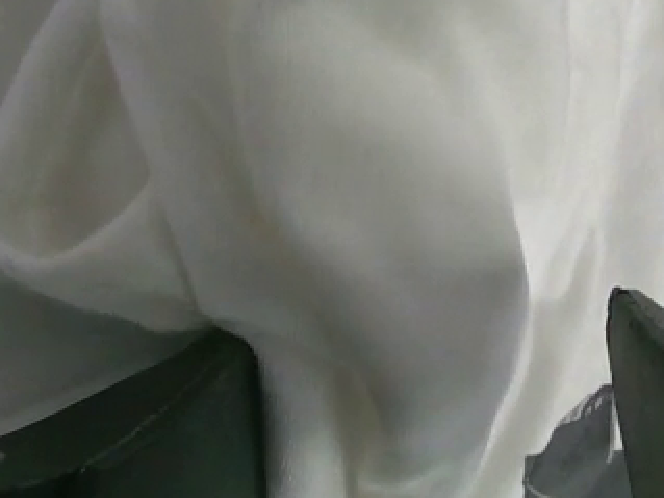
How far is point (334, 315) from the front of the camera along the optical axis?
0.121 m

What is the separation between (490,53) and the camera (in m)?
0.122

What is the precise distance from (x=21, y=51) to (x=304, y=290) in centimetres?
4.9

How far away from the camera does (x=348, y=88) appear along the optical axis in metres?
0.106

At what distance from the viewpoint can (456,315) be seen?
132 mm

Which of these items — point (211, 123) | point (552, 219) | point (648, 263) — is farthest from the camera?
point (648, 263)

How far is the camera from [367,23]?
104mm

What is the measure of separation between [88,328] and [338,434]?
4.3 centimetres

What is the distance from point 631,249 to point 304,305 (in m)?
0.115

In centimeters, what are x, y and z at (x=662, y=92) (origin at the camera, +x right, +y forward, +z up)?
(8.4, 19.5, 3.9)

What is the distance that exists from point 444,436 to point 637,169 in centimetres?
9.3

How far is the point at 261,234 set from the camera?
113 mm

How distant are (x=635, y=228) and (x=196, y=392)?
0.457 feet

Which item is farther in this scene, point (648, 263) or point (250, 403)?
point (648, 263)

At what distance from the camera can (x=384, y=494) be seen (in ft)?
0.489

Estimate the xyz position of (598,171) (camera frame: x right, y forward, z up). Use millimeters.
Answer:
(63, 184, 18)

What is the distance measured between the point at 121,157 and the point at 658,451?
84 millimetres

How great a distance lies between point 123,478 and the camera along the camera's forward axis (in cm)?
7.7

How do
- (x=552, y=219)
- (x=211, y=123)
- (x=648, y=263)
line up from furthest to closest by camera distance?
(x=648, y=263) → (x=552, y=219) → (x=211, y=123)

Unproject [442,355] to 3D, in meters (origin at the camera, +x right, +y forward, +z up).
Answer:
(0.018, 0.133, -0.018)

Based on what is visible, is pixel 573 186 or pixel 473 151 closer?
pixel 473 151

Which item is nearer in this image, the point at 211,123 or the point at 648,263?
the point at 211,123

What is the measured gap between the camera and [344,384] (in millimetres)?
131
